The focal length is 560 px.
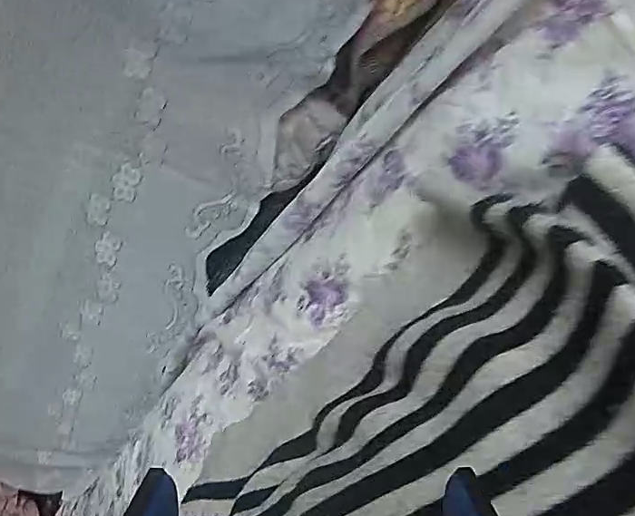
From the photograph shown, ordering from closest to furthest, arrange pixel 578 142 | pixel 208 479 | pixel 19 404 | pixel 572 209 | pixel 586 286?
1. pixel 586 286
2. pixel 572 209
3. pixel 578 142
4. pixel 208 479
5. pixel 19 404

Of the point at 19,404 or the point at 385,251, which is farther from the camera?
the point at 19,404

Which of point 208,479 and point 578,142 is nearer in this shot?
point 578,142

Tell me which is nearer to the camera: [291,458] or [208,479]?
[291,458]

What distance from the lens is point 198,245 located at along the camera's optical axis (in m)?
0.68

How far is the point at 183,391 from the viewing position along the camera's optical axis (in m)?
0.60

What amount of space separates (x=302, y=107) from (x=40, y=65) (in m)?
0.29

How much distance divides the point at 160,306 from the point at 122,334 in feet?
0.29

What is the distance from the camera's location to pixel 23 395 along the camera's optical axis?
87.7 cm

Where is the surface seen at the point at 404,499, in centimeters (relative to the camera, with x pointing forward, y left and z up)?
(19.8, -3.4, -9.1)

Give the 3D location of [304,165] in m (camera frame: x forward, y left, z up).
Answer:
(0.579, 0.014, 0.097)

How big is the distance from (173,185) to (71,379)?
1.395 ft

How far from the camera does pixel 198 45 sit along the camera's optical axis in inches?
19.70

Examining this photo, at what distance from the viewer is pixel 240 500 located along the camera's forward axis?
0.34 metres

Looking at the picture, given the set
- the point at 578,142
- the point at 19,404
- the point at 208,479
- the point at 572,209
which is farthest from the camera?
the point at 19,404

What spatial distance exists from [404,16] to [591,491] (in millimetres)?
441

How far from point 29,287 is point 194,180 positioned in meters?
0.32

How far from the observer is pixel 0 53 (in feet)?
1.74

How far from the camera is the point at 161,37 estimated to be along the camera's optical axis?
501 mm

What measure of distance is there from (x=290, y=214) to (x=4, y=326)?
58.6 cm

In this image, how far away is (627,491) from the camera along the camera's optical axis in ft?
0.40

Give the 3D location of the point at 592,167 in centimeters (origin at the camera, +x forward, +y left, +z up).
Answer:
(18.9, -10.2, 3.7)

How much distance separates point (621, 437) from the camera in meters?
0.13
